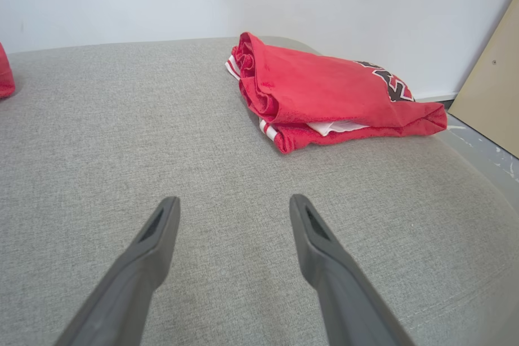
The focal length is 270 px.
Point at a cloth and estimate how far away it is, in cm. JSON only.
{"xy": [325, 100], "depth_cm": 24.1}
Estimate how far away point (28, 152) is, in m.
0.207
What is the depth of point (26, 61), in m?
0.321
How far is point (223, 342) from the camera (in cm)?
14.3
